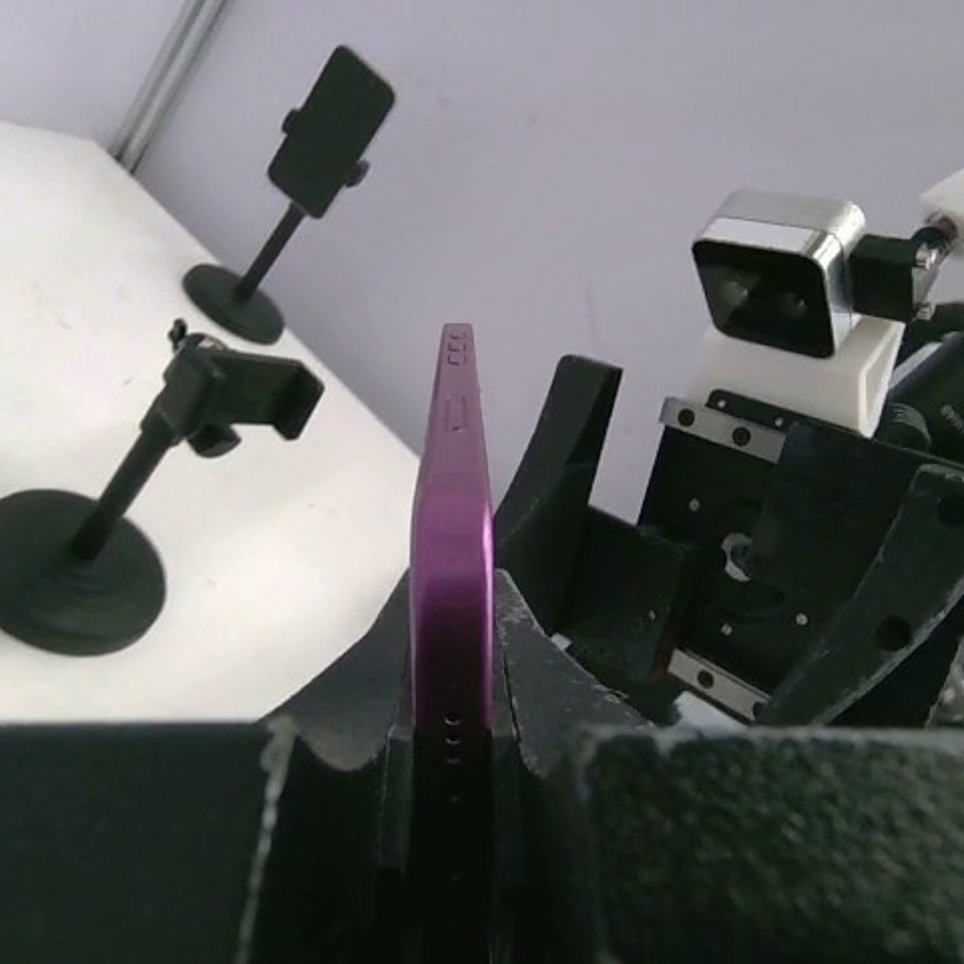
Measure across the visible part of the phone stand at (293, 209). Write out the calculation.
True span: about 27.5 cm
Endpoints: (221, 324), (378, 76)
Span in pixels = sqrt((378 - 221)^2 + (324 - 76)^2) = 294 px
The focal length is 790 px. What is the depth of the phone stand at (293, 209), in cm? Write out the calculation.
Depth = focal length * true span / span in pixels = 790 * 27.5 / 294 = 73.9 cm
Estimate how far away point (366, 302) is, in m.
0.903
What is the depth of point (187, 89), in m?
0.908
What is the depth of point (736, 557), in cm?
25.4
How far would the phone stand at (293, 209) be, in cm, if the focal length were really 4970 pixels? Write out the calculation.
Depth = focal length * true span / span in pixels = 4970 * 27.5 / 294 = 464.9 cm
